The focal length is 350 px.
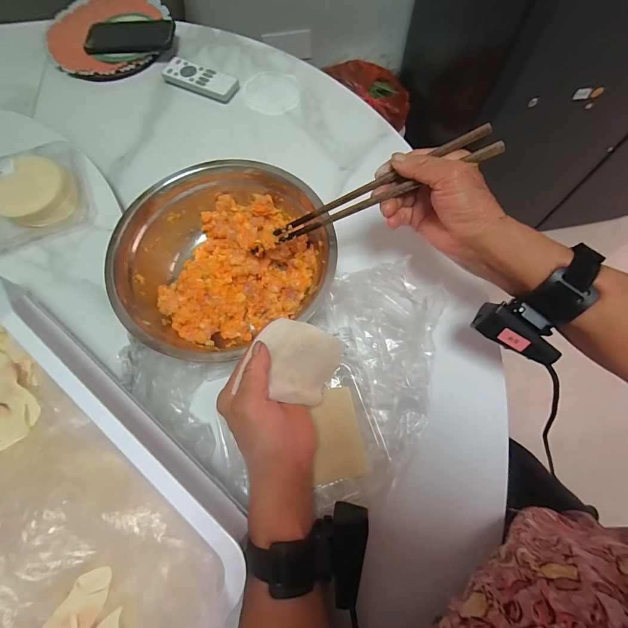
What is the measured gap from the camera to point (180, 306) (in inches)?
14.85

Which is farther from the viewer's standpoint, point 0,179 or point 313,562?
point 0,179

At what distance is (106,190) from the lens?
0.432m

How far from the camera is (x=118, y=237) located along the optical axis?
36.3 centimetres

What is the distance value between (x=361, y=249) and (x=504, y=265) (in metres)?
0.187

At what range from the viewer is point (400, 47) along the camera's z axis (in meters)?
1.240

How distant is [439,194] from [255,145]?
1.030 feet

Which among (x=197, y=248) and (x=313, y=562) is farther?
(x=197, y=248)

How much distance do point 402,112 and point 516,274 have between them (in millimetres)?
1098

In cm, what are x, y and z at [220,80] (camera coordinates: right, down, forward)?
(-14.1, -35.3, 52.4)

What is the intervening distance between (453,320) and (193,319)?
29.0 cm

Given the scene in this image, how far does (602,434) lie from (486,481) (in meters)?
1.023

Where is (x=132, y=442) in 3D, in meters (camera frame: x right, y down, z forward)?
(-0.128, 0.090, 0.245)

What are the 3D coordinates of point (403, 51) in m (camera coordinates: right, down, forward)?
(0.321, -0.945, 1.249)

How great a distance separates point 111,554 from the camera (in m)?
0.268

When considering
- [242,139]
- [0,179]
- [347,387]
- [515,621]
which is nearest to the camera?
[515,621]

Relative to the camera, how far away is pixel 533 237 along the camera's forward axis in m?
0.275

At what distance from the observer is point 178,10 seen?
88.3cm

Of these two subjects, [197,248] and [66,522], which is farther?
[197,248]

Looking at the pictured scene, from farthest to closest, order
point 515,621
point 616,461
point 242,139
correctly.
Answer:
point 616,461 > point 242,139 > point 515,621

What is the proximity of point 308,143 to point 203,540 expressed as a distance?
1.583 ft

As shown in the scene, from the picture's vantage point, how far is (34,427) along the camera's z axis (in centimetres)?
31.3

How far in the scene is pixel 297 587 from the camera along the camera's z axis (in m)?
0.262
